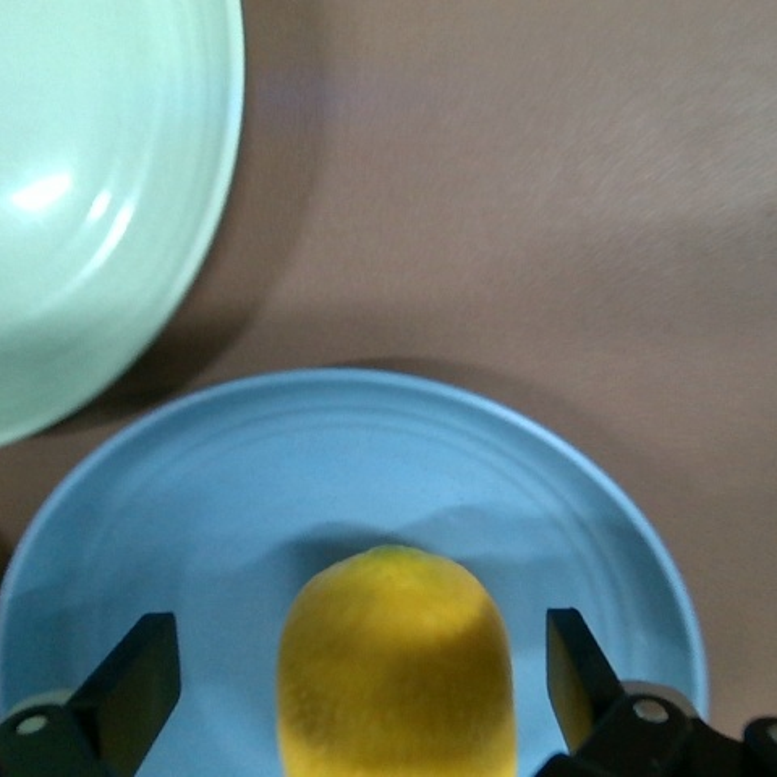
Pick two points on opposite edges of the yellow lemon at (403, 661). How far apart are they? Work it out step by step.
Physical span ≈ 5.6 cm
Edges: (279, 661), (510, 661)
Span in the image = 510 - 279 = 231 px
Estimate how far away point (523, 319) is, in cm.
17.7
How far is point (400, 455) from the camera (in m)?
0.173
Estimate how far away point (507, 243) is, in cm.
17.3
